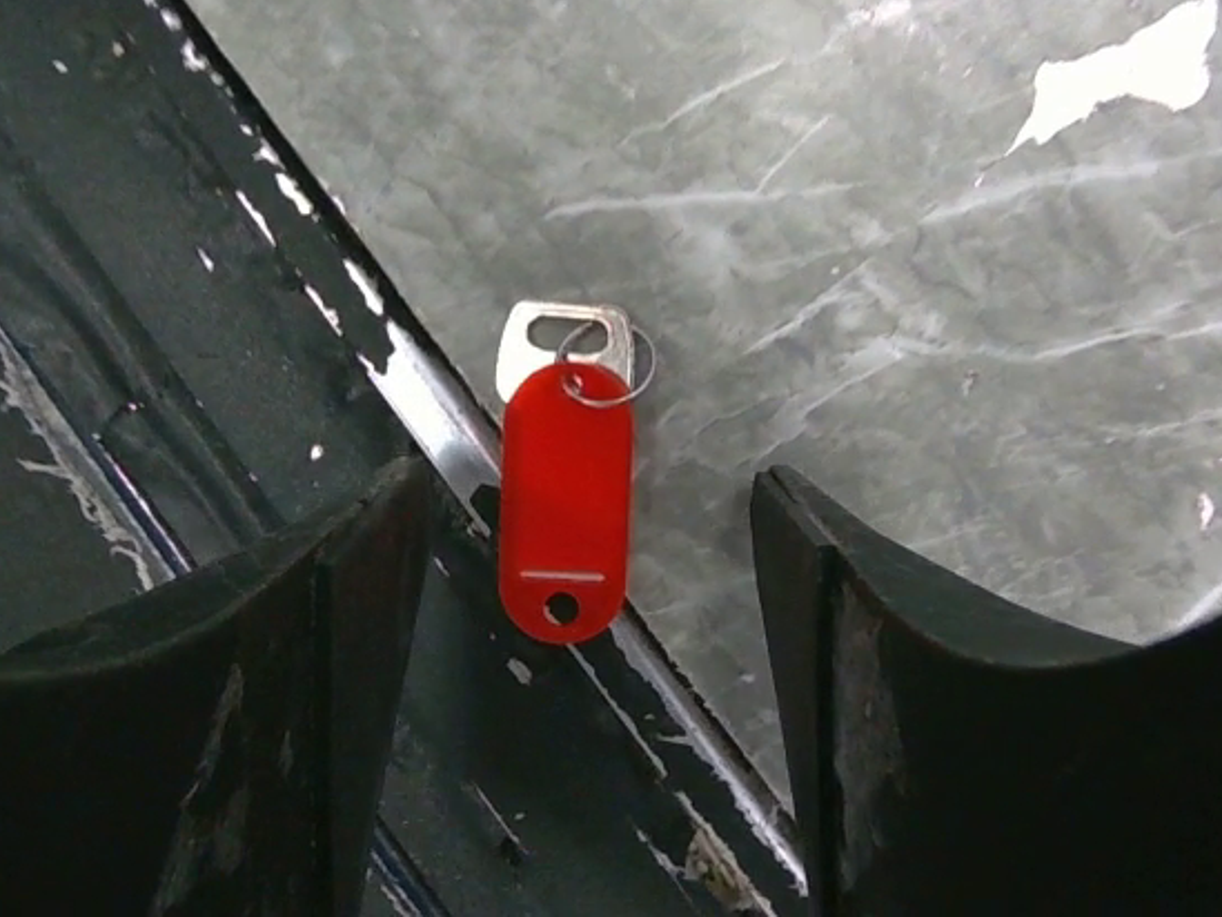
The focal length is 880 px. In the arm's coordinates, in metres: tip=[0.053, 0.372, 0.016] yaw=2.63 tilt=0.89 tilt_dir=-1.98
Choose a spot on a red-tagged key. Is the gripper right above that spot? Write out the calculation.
Red-tagged key: pixel (564, 484)
Going straight down, the gripper lands at: (606, 475)
Error right in the picture ≈ -0.008 m
Error up in the picture ≈ -0.001 m
Picture right, in the arm's axes = (cos(yaw), sin(yaw)) = (cos(2.63), sin(2.63)) = (-0.872, 0.490)
Picture up, in the arm's axes = (-sin(yaw), cos(yaw)) = (-0.490, -0.872)
Move = error right * picture right + error up * picture up = -0.008 * (-0.872, 0.490) + (-0.001) * (-0.490, -0.872) = (0.007, -0.003) m
Target = tip + move = (0.053, 0.372) + (0.007, -0.003) = (0.060, 0.369) m
Length of the move = sqrt(0.007^2 + (-0.003)^2) = 0.008 m
Lined up (within 0.02 m)? 0.008 < 0.02, so yes
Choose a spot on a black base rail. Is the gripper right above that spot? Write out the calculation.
Black base rail: pixel (96, 339)
Going straight down, the gripper lands at: (606, 475)
Error right in the picture ≈ -0.096 m
Error up in the picture ≈ 0.023 m
Picture right, in the arm's axes = (cos(yaw), sin(yaw)) = (cos(2.63), sin(2.63)) = (-0.872, 0.490)
Picture up, in the arm's axes = (-sin(yaw), cos(yaw)) = (-0.490, -0.872)
Move = error right * picture right + error up * picture up = -0.096 * (-0.872, 0.490) + 0.023 * (-0.490, -0.872) = (0.072, -0.067) m
Target = tip + move = (0.053, 0.372) + (0.072, -0.067) = (0.125, 0.305) m
Length of the move = sqrt(0.072^2 + (-0.067)^2) = 0.098 m
Lined up (within 0.02 m)? 0.098 >= 0.02, so no
